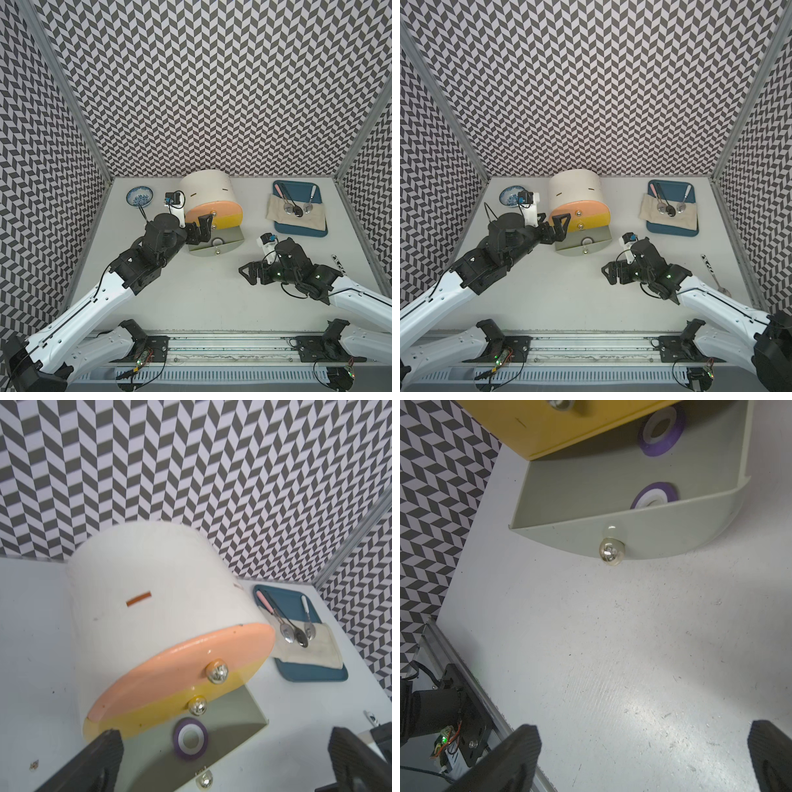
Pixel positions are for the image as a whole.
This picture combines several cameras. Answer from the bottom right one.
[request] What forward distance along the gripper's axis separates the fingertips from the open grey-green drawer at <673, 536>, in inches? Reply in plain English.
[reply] The approach depth from the fingertips to the open grey-green drawer at <673, 536> is about 3.9 inches.
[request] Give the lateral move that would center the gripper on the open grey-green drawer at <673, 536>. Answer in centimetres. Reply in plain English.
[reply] The lateral move that lines the hand up with the open grey-green drawer at <673, 536> is 3.0 centimetres right.
